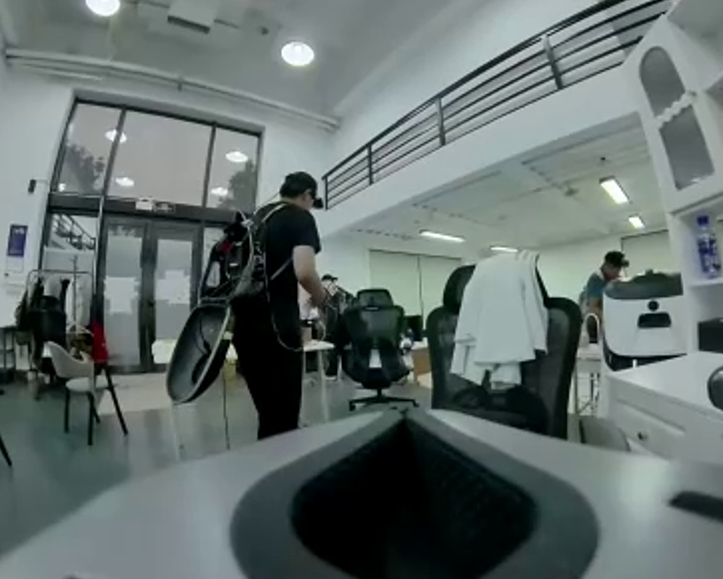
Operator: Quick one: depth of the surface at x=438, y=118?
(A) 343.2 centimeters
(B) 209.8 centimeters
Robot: A
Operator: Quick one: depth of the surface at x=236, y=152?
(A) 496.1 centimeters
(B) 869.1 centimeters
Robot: A
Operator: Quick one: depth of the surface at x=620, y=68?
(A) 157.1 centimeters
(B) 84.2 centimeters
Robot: A
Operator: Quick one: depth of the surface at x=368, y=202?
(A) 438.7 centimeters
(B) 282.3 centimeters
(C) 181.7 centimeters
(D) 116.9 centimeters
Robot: A
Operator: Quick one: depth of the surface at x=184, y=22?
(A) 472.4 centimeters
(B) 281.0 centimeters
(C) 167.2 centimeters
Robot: B
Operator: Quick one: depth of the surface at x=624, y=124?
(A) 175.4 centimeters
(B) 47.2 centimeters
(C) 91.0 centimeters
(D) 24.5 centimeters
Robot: A
